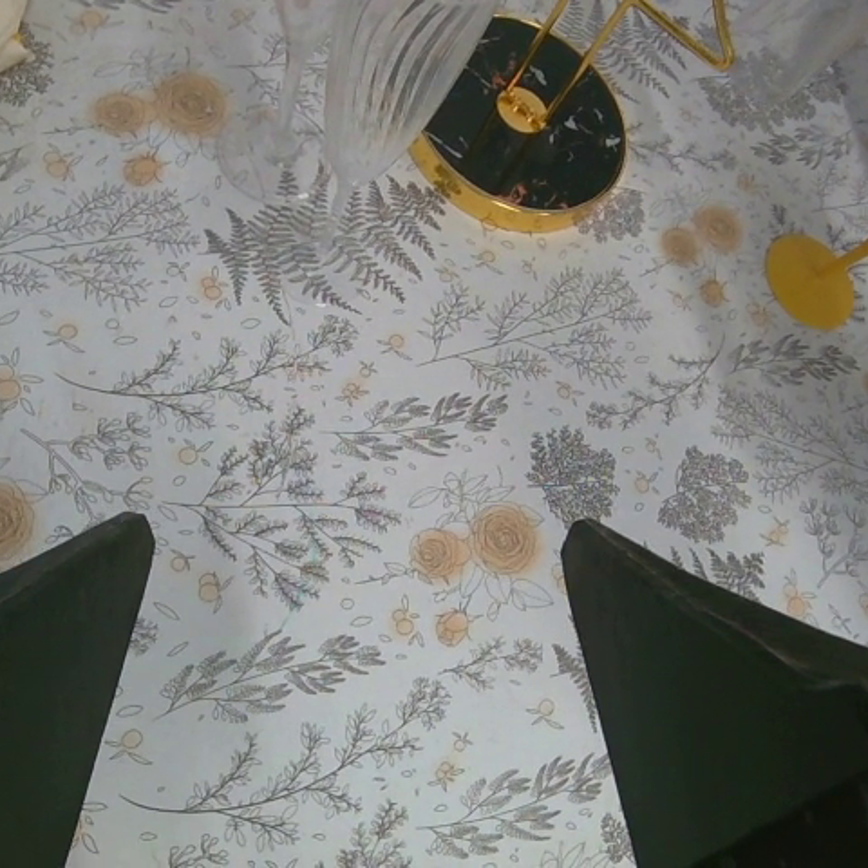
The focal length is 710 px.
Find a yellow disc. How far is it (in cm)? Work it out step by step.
Location: (818, 299)
Opposite edges: (779, 239), (841, 326)
Span in the image = sqrt((841 - 779)^2 + (326 - 239)^2) = 107 px
Physical span: about 7.6 cm
Distance from the camera = focal length * physical span / span in the image = 710 * 7.6 / 107 = 50.4 cm
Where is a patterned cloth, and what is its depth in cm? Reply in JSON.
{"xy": [49, 333], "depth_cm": 35.7}
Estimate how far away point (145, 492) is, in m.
0.348
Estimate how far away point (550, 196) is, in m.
0.437
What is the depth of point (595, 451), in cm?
41.8
